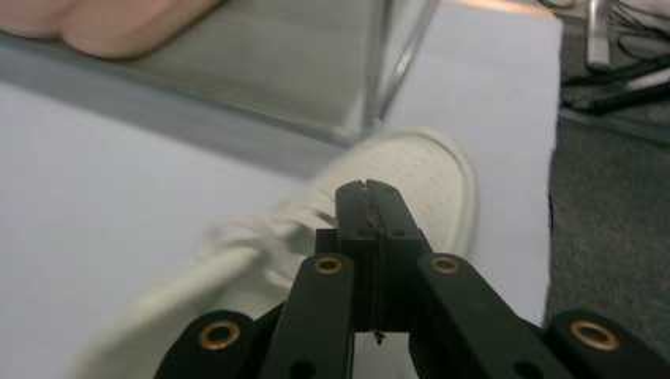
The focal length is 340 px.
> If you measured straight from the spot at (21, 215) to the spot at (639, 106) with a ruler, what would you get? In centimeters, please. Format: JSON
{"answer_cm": 161.7}
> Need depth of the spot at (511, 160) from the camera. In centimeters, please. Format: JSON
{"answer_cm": 26.1}
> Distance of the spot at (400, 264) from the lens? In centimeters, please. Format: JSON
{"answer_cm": 7.6}
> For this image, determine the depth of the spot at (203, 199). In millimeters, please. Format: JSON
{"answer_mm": 247}
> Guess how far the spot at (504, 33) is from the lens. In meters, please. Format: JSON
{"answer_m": 0.343}
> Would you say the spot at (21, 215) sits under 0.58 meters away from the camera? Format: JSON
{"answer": true}
